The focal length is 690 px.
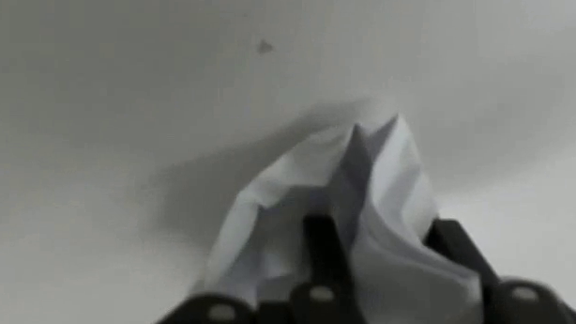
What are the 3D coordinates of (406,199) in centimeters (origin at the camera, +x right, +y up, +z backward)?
(2.6, -0.8, -15.4)

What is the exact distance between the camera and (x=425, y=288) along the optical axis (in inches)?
5.47

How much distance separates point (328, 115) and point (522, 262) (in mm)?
85

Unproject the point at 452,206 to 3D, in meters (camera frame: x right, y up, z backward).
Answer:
(0.044, -0.012, -0.185)

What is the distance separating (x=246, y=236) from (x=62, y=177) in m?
0.048

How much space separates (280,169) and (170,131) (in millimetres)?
28

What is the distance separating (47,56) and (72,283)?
0.083 metres

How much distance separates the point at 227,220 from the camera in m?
0.166

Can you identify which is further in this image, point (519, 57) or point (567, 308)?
point (519, 57)

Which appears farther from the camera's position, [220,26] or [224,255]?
[224,255]

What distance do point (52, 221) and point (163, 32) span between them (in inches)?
2.71

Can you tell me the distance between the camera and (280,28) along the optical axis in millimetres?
142

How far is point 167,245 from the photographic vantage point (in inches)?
7.54

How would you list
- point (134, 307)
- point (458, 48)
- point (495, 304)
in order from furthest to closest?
point (134, 307) > point (458, 48) > point (495, 304)

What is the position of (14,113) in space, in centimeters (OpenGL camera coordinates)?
(-6.2, 1.1, -15.4)

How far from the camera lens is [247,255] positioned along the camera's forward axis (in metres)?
0.168

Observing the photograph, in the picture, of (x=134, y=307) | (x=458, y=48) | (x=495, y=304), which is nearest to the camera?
(x=495, y=304)

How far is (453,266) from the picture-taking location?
0.140 metres

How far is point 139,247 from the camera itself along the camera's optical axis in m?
0.191

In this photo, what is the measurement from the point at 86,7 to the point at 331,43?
0.050m

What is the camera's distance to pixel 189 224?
0.608 ft

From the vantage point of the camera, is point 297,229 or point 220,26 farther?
point 297,229

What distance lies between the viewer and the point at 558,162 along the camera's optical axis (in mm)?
176
